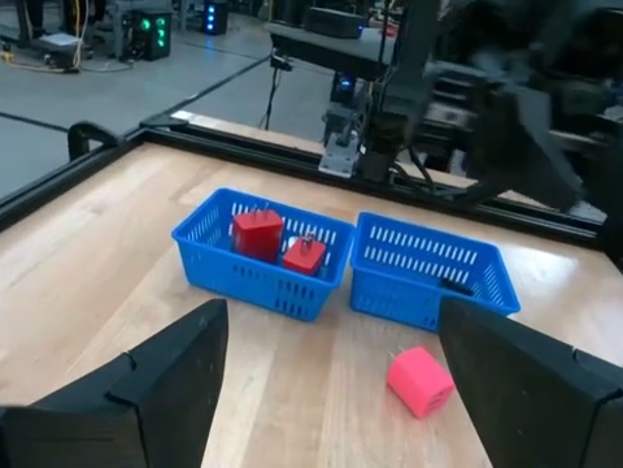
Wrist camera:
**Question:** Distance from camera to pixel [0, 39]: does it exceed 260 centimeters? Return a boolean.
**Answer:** true

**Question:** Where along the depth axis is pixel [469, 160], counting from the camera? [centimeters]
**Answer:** 27.4 centimeters

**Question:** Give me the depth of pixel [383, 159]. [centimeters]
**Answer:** 63.1 centimeters

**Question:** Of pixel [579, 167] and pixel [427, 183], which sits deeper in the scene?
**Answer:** pixel [427, 183]

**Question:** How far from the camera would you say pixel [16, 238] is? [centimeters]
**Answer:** 39.9 centimeters

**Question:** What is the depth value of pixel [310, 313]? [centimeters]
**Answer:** 37.5 centimeters

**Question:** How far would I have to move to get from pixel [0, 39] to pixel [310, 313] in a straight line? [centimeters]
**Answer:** 461.4 centimeters

